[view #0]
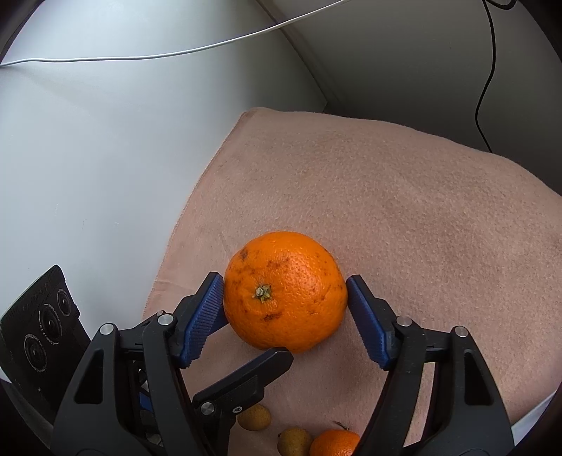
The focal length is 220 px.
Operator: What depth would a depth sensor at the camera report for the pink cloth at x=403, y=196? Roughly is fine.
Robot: approximately 0.12 metres
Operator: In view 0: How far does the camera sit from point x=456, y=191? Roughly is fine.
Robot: approximately 0.10 metres
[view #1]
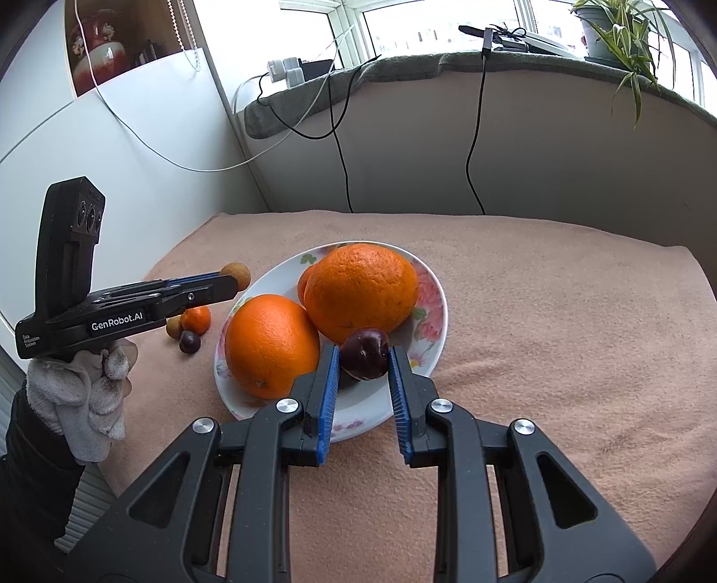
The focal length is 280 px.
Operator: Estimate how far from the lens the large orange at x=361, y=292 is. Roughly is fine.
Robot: approximately 0.15 metres
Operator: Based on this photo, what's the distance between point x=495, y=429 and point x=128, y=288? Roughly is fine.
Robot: approximately 0.25 metres
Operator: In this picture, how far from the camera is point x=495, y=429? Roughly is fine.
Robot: approximately 0.07 metres
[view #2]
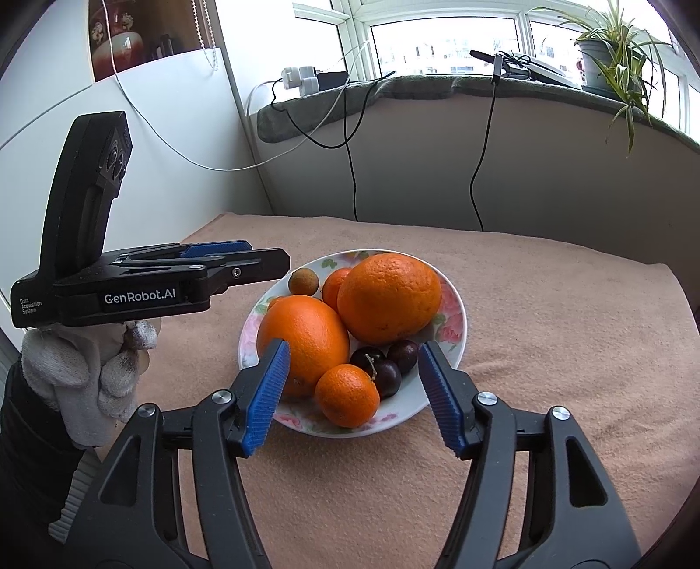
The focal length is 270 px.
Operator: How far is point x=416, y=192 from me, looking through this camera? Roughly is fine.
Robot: approximately 0.45 metres
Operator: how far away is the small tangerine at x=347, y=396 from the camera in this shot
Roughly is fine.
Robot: approximately 0.13 metres
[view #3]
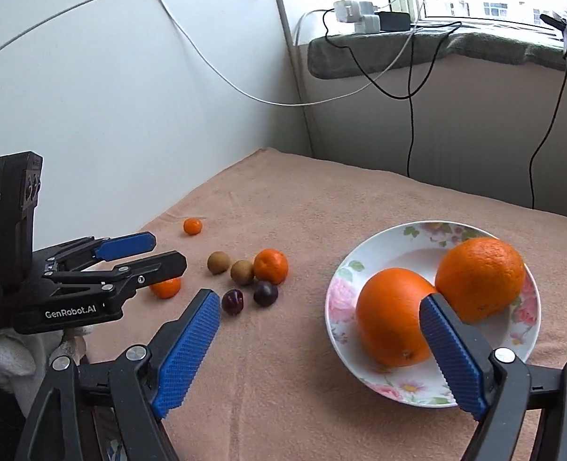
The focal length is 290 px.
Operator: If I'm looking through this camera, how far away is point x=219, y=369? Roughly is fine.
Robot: approximately 0.23 metres
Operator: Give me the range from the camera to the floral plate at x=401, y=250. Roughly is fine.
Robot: approximately 0.26 metres
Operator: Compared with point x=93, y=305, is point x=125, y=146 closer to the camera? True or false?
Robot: false
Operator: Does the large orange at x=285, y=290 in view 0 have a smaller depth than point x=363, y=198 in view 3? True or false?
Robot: true
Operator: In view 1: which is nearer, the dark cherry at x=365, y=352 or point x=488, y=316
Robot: the dark cherry at x=365, y=352
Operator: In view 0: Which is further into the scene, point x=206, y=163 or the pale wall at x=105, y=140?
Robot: point x=206, y=163
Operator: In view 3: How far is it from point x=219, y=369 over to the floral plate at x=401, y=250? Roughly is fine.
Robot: approximately 0.20 metres
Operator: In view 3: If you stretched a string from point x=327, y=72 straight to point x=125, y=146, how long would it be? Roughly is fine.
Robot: approximately 0.40 metres
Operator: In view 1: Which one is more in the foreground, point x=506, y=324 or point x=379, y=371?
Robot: point x=379, y=371
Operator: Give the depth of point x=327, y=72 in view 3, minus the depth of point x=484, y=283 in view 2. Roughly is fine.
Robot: 0.27 metres
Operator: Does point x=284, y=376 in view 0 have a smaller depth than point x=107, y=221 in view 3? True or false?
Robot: true
